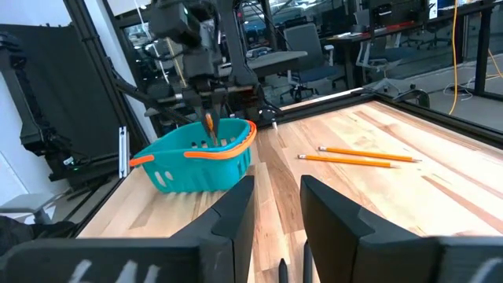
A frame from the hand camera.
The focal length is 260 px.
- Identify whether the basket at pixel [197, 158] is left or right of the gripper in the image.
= left
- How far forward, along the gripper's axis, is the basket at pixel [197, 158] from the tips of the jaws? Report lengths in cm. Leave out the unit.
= 32.0
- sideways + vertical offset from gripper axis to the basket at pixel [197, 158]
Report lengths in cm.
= left by 11.3 and down by 13.1
